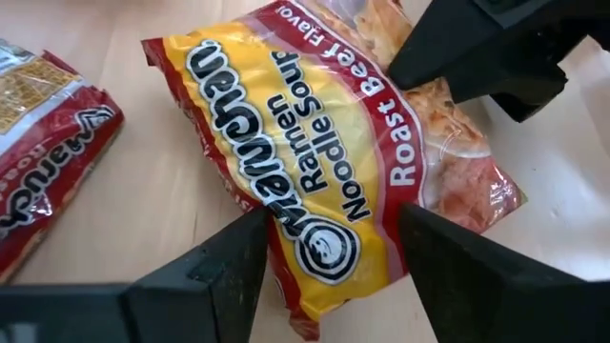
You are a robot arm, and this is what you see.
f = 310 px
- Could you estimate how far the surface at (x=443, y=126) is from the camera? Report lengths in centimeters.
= 11.1
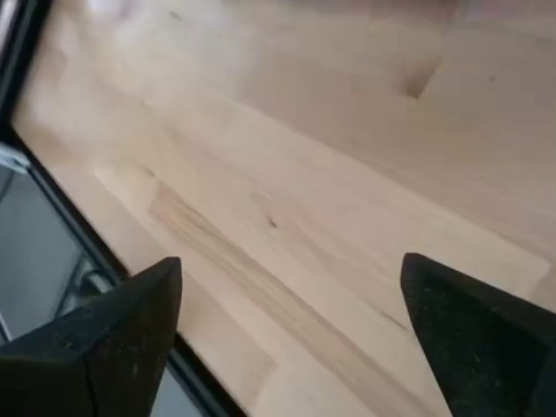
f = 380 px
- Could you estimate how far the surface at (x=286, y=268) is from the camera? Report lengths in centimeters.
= 25.7
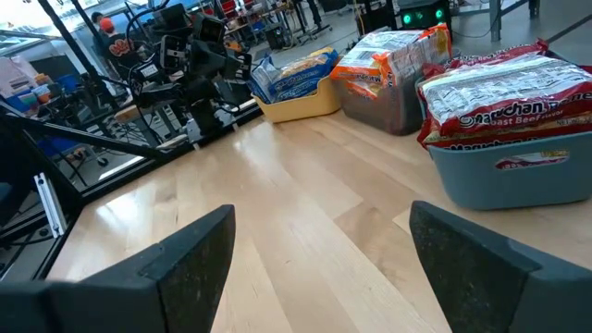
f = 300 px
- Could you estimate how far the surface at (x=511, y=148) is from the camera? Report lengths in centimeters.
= 24.6
